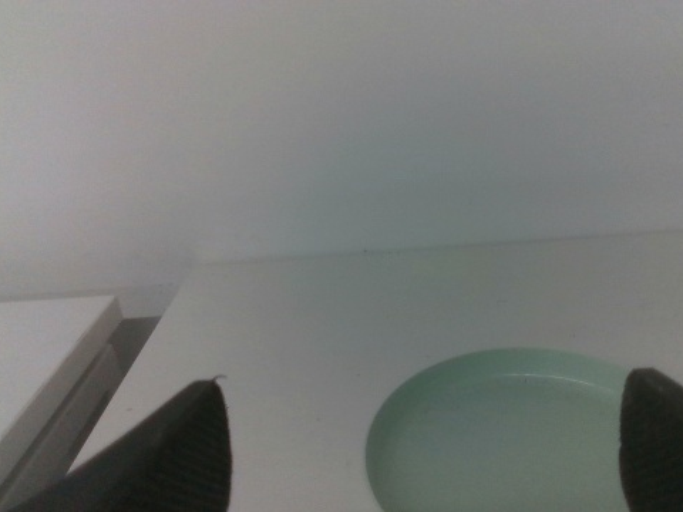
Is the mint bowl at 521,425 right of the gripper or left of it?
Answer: Right
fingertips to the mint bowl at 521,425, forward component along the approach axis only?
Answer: 238 mm
